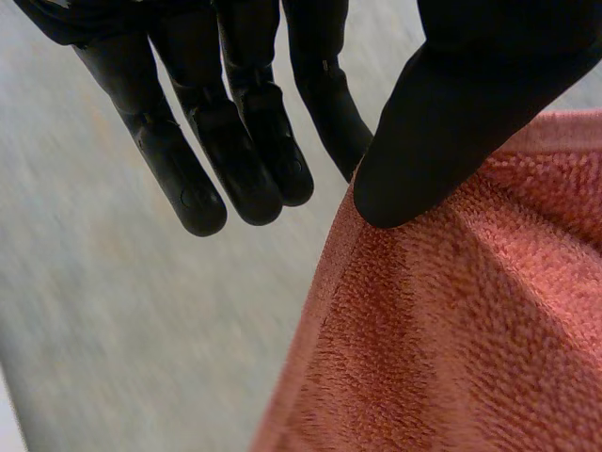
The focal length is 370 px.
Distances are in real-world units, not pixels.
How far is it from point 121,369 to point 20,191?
29.5cm

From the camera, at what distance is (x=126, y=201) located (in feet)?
1.77

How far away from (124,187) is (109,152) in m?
0.06

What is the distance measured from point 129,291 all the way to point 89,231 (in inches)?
4.15

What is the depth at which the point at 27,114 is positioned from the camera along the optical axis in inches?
21.40

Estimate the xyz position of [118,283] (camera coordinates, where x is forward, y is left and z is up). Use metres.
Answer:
(0.523, 0.262, -0.078)

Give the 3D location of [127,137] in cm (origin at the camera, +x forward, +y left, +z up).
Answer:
(55.4, 26.3, 13.7)

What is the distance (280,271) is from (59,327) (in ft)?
1.04

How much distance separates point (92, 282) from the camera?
521mm

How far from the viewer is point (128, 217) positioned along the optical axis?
53.8 cm

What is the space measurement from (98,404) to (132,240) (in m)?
0.23

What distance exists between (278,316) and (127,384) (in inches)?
8.95

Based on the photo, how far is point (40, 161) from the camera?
1.760ft

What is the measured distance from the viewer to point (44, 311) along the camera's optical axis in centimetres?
51.0

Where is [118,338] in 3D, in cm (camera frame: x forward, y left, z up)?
(51.3, 25.6, -15.3)

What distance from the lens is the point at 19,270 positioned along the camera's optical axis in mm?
514

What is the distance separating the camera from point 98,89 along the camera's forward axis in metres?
0.56

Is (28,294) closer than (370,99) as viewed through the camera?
Yes

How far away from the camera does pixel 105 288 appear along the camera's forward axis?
0.52 meters
